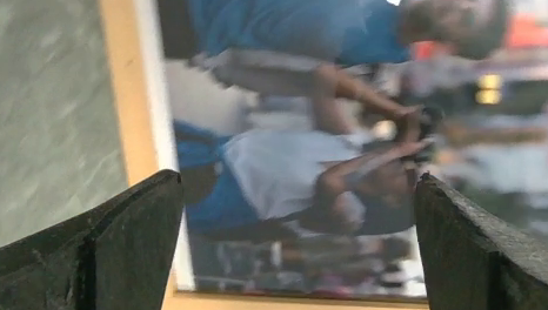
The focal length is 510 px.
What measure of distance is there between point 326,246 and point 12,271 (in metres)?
0.239

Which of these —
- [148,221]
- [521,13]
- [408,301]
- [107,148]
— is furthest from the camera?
[107,148]

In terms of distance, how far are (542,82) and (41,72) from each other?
296 millimetres

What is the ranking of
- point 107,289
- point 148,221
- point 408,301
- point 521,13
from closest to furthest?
point 107,289 < point 148,221 < point 521,13 < point 408,301

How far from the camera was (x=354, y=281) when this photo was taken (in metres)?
0.307

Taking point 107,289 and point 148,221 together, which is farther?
point 148,221

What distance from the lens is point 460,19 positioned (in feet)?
0.832

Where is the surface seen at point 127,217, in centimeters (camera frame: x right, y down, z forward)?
(-3.0, 1.3, 10.9)

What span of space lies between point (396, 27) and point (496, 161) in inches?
3.60

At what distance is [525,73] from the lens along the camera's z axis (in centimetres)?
25.3

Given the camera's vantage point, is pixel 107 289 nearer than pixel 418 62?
Yes

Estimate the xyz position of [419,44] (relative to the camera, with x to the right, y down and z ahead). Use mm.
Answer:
(77, -59, 262)

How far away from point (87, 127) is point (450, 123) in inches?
9.16

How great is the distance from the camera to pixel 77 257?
89 millimetres

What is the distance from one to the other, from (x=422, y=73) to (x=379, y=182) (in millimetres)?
66

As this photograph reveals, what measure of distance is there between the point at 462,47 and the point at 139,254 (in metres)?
0.206

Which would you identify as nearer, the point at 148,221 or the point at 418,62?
the point at 148,221

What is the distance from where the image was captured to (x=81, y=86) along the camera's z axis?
1.113 feet

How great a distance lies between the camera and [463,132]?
0.269 meters

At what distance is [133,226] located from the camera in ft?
0.368

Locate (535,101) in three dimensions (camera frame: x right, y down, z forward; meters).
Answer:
(0.138, -0.028, 0.255)

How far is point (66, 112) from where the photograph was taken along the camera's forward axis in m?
0.339

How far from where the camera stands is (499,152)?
10.51 inches
